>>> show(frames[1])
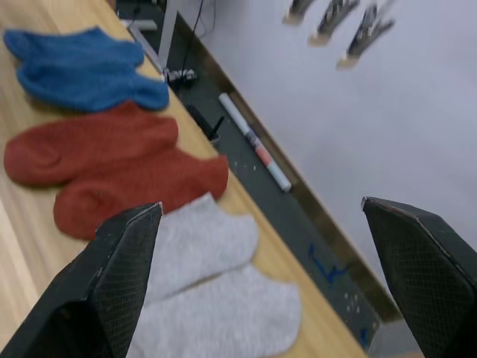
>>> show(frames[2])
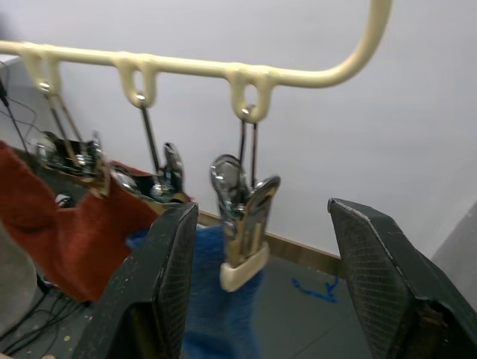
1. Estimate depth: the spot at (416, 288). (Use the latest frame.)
2.4 inches
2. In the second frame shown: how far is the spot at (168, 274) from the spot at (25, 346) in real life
45.1 inches
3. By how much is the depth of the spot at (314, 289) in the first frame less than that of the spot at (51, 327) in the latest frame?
23.5 inches
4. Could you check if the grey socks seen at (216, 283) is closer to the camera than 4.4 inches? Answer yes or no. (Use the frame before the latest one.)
no
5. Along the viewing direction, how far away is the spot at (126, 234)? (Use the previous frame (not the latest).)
2.9 inches
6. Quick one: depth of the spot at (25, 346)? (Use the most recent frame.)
34.4 inches
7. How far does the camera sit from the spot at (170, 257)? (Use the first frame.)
10.7 inches
